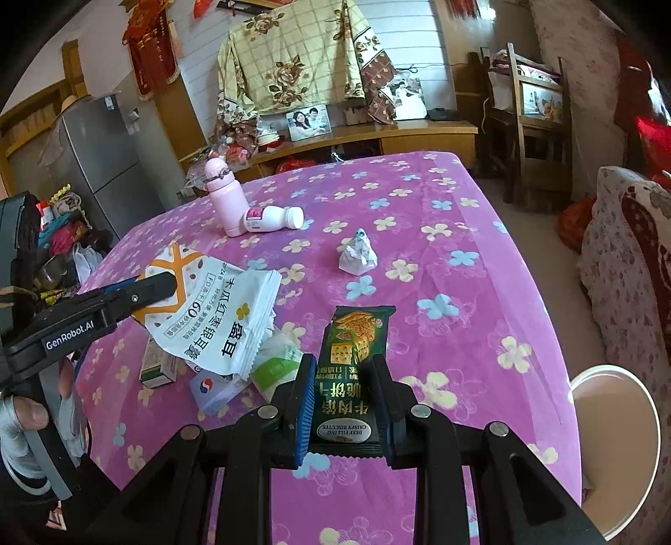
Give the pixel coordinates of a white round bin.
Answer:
[607, 439]

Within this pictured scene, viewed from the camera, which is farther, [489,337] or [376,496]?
[489,337]

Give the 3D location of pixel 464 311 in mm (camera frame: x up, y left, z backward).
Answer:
(-15, -133, -251)

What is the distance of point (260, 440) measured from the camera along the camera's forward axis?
0.212ft

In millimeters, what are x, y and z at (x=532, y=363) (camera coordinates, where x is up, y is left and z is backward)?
(-63, -184, -188)

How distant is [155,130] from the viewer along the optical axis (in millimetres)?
1393

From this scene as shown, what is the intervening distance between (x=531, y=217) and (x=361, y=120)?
1.16 metres

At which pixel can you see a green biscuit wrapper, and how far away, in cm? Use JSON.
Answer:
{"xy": [357, 343], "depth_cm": 11.9}

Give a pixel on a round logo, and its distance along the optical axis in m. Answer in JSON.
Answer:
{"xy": [206, 385], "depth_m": 0.236}

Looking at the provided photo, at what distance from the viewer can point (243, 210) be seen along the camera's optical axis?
471 mm

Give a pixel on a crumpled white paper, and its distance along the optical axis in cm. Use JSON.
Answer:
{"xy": [357, 255], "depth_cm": 31.6}

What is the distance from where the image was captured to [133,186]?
4.468 feet

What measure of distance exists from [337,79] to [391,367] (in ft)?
5.17

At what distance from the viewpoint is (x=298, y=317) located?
30.1cm

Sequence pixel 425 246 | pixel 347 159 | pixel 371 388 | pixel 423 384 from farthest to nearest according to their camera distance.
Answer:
1. pixel 347 159
2. pixel 425 246
3. pixel 423 384
4. pixel 371 388

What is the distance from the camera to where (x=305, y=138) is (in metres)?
1.36

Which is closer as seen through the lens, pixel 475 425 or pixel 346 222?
pixel 475 425

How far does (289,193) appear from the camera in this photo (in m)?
0.60

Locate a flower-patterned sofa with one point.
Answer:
(629, 251)

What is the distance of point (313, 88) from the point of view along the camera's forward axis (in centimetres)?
115.8

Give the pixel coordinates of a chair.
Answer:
[541,112]

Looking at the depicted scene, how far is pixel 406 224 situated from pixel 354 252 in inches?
4.89
